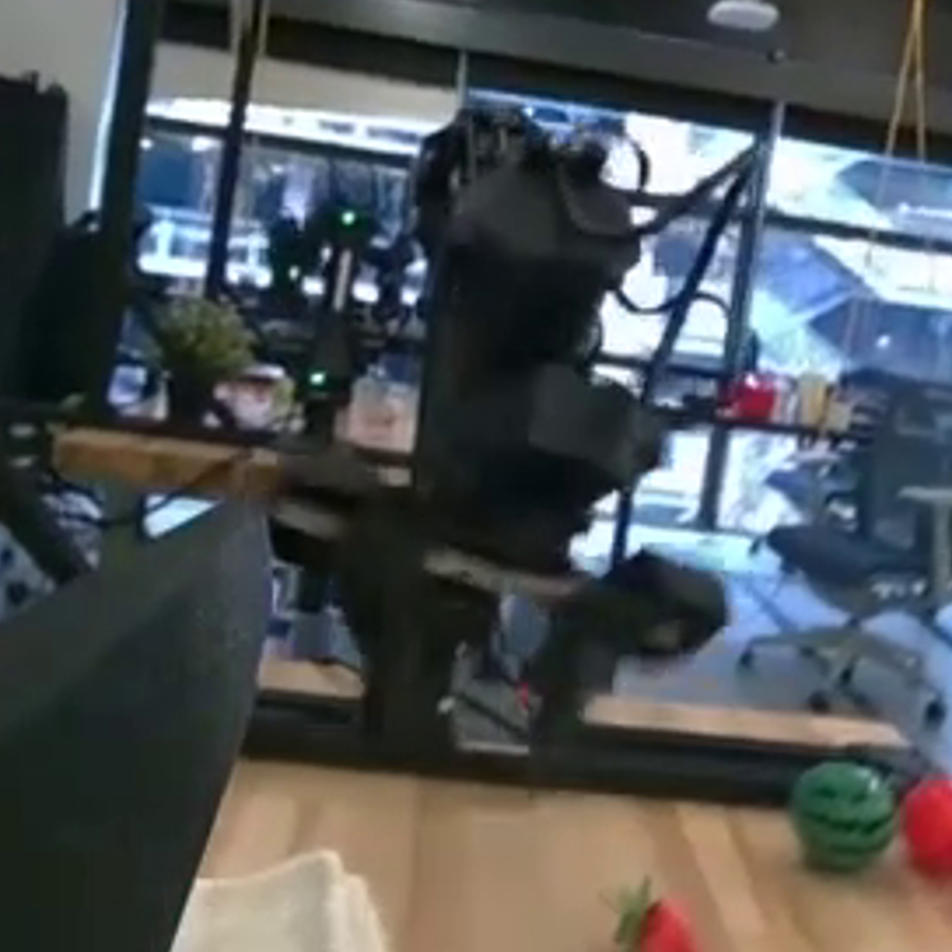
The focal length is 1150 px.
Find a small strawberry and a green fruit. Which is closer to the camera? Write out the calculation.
Small strawberry: at (649, 932), depth: about 54.9 cm
Green fruit: at (838, 803), depth: about 67.8 cm
Comparison: 54.9 < 67.8
Answer: small strawberry
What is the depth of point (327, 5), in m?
4.897
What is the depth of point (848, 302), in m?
5.047
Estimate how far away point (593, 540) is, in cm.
46.1
